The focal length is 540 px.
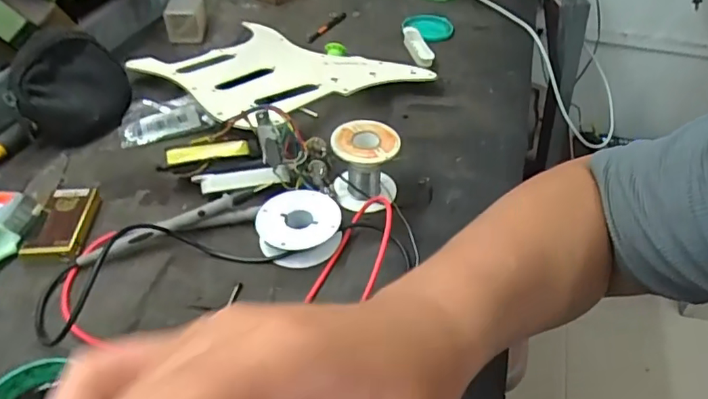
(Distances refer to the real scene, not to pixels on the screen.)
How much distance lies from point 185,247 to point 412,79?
29.5cm

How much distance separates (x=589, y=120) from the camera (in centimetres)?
131.6

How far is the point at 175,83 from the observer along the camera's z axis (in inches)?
21.74

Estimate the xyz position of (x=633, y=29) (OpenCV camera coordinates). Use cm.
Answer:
(66.6, -40.5, 123.0)

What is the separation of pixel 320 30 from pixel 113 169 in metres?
0.311

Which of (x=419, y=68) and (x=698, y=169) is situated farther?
(x=419, y=68)

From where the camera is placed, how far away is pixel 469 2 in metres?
0.745

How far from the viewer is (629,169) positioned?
1.160ft

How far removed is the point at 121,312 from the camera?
1.254 feet

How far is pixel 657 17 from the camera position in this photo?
1226mm

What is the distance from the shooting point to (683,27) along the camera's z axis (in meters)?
1.130

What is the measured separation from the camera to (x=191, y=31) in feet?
2.103

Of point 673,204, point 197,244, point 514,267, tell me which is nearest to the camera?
point 514,267

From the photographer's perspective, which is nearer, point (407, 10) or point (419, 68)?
point (419, 68)

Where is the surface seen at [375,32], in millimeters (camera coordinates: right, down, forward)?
(31, -219, 724)

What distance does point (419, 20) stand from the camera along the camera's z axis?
0.706 metres

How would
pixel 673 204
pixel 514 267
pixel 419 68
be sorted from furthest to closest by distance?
1. pixel 419 68
2. pixel 673 204
3. pixel 514 267

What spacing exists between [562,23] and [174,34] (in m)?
0.541

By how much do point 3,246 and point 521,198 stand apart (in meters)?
0.366

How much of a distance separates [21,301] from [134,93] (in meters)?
0.247

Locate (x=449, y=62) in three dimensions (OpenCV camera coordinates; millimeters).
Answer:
(114, -160, 631)

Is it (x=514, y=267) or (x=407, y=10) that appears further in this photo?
(x=407, y=10)
